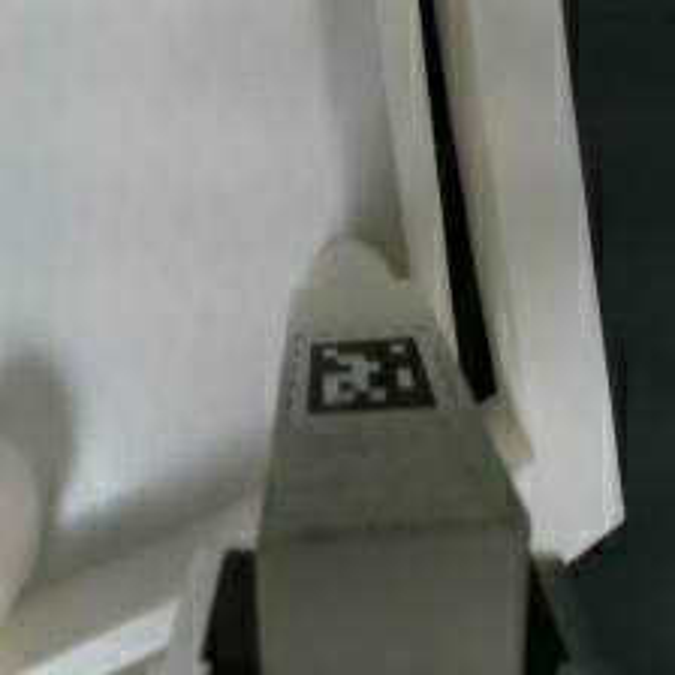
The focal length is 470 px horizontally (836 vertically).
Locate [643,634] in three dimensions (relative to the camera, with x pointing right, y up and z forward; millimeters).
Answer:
(104, -59, 165)

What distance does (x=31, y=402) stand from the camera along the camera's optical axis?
0.469ft

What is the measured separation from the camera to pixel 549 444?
0.447ft

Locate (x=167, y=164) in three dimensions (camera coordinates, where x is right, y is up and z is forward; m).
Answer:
(-0.049, 0.027, 0.135)

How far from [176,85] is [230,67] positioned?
15 mm

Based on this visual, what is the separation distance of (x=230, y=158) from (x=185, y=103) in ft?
0.048

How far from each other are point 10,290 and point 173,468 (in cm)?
5.4

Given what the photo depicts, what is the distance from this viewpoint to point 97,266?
0.138m

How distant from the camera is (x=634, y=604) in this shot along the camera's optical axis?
16.3 cm

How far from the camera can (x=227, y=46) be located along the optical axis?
0.131m

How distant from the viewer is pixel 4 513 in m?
0.139

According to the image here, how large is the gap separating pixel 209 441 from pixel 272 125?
2.26 inches

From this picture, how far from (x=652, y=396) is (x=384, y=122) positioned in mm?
99

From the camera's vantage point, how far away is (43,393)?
0.143m

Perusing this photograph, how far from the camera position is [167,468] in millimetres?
148

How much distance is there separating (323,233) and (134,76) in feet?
0.188

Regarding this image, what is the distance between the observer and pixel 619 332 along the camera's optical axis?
0.487 ft

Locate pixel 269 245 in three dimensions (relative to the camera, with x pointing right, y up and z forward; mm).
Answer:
(-21, 14, 139)
